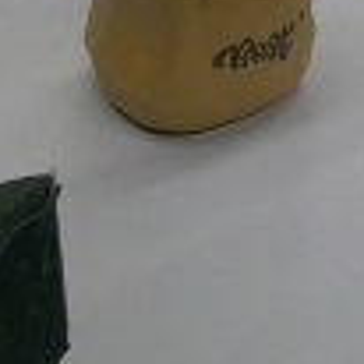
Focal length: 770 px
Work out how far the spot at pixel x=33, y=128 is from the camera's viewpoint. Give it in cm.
28.5

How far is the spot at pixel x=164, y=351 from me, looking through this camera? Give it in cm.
21.3

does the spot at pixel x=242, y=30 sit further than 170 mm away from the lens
Yes

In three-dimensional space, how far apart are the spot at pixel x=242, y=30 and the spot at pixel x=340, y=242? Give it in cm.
7.7

